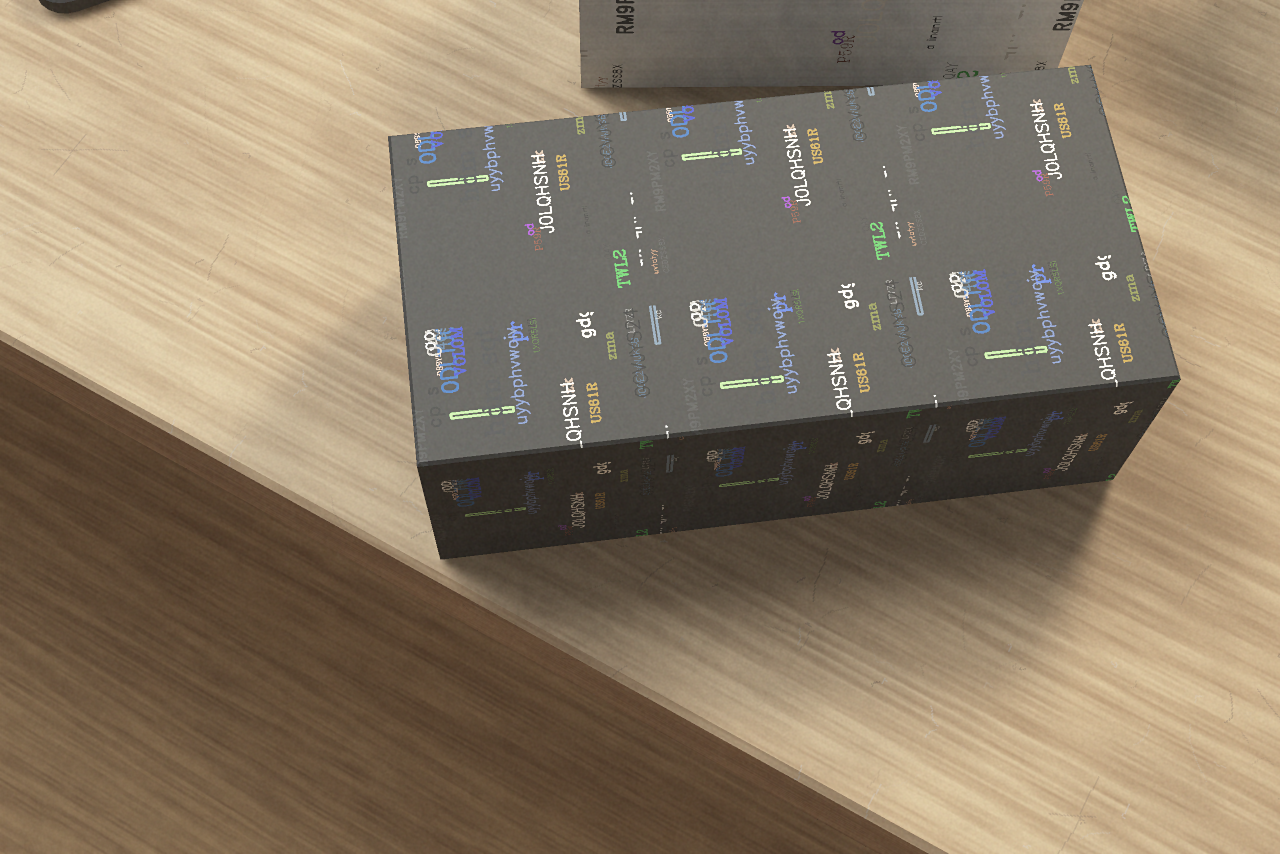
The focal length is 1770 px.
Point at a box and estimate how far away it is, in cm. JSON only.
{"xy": [771, 309], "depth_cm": 42.8}
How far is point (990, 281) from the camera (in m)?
0.43
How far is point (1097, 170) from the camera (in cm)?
44.6
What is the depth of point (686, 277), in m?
0.43
